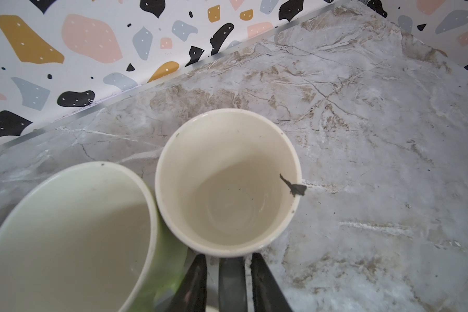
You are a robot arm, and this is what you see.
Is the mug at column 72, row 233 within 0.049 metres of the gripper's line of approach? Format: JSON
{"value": false}
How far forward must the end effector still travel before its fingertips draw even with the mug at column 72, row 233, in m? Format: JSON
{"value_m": 0.024}
